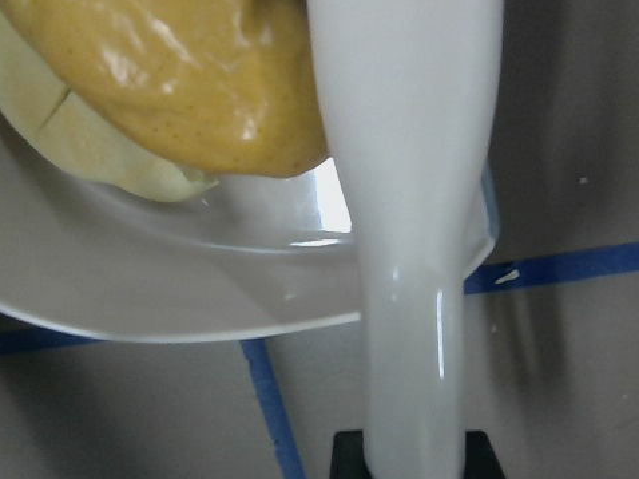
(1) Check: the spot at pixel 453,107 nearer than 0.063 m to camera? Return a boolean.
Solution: False
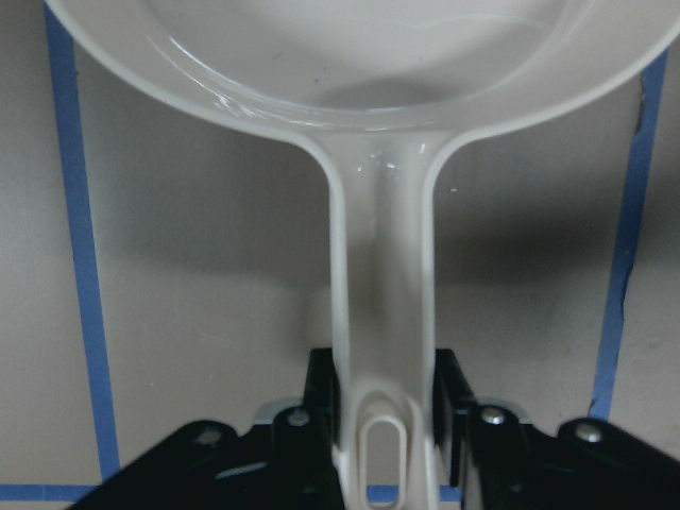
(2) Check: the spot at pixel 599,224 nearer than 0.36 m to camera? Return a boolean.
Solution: True
